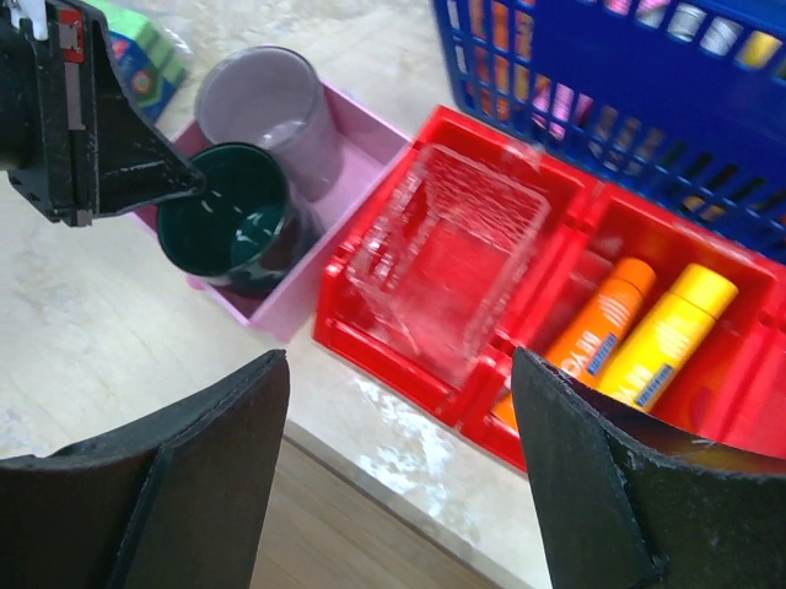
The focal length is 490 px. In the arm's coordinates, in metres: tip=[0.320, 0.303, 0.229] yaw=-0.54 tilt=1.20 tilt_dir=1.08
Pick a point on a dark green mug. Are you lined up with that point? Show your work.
Dark green mug: pixel (241, 233)
Where the gripper would land if lowered vertically: (435, 415)
Error right in the image ≈ -0.140 m
Error up in the image ≈ 0.129 m
Image right, in the arm's axes = (cos(yaw), sin(yaw)) = (cos(-0.54), sin(-0.54)) = (0.858, -0.514)
Image up, in the arm's axes = (-sin(yaw), cos(yaw)) = (0.514, 0.858)
Move = error right × image right + error up × image up = -0.140 × (0.858, -0.514) + 0.129 × (0.514, 0.858) = (-0.054, 0.183) m
Goal = tip + move = (0.320, 0.303) + (-0.054, 0.183) = (0.266, 0.486) m
Length of the move = √((-0.054)² + 0.183²) = 0.191 m
Lined up (within 0.02 m)? 0.191 ≥ 0.02, so no
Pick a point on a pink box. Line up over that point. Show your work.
Pink box: pixel (372, 146)
Where the gripper would land if lowered vertically: (435, 415)
Error right in the image ≈ -0.046 m
Error up in the image ≈ 0.208 m
Image right, in the arm's axes = (cos(yaw), sin(yaw)) = (cos(-0.54), sin(-0.54)) = (0.858, -0.514)
Image up, in the arm's axes = (-sin(yaw), cos(yaw)) = (0.514, 0.858)
Move = error right × image right + error up × image up = -0.046 × (0.858, -0.514) + 0.208 × (0.514, 0.858) = (0.067, 0.202) m
Goal = tip + move = (0.320, 0.303) + (0.067, 0.202) = (0.387, 0.505) m
Length of the move = √(0.067² + 0.202²) = 0.213 m
Lined up before moving (within 0.02 m)? 0.213 ≥ 0.02, so no
